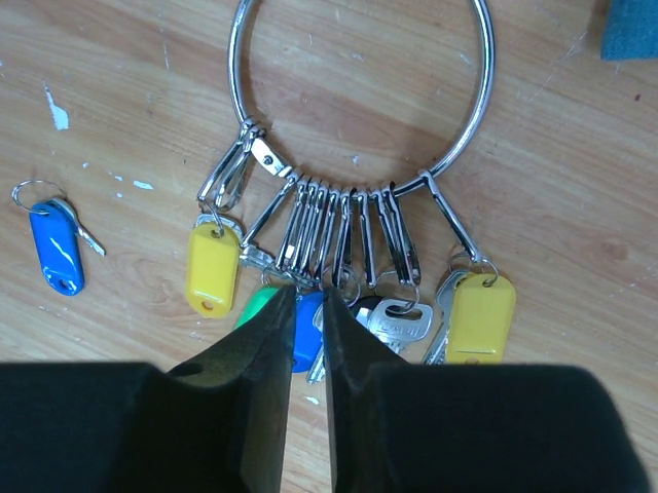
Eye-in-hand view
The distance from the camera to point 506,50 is 11.7 cm.
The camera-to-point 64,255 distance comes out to 18.4 cm.
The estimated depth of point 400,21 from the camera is 12.0 cm.
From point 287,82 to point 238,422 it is 11.0 cm.
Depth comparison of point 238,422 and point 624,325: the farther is point 624,325.
